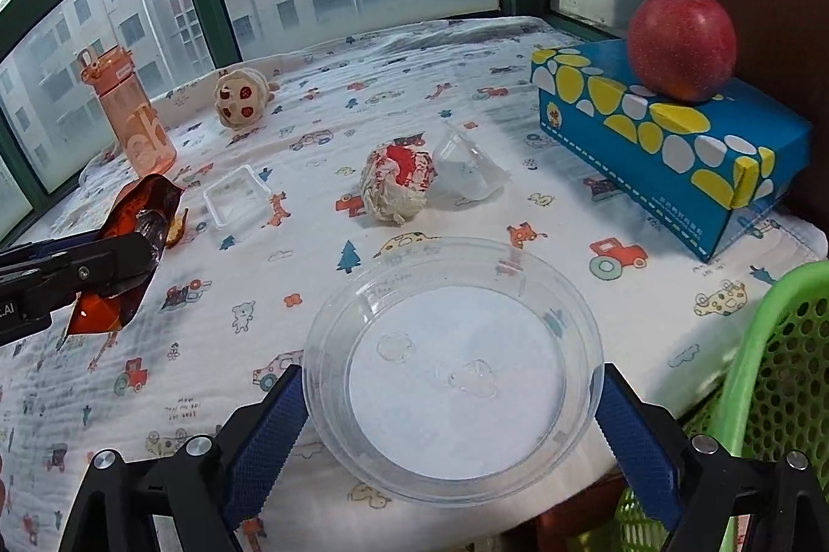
[request] Would light from a torch held at the crumpled paper ball have to travel left or right across the picture to reach the red apple?
[reply] right
[request] Should the operator aim the camera further right or left to frame the red apple in the middle?
[reply] right
[request] Measuring distance in pixels from the image's bottom edge, which of the crumpled paper ball or the red apple is farther?
[reply] the red apple
[request] Looking at a transparency of this image from its reverse side, is the blue tissue box at pixel <669, 137> to the left or right?
[reply] left
[request] Towing the red apple and the crumpled paper ball away from the lens together, is the red apple the trailing one?
[reply] yes
[request] A graduated filter darkens the photo progressively toward its bottom edge. Which of the crumpled paper ball or the red apple gets darkened more?
[reply] the crumpled paper ball
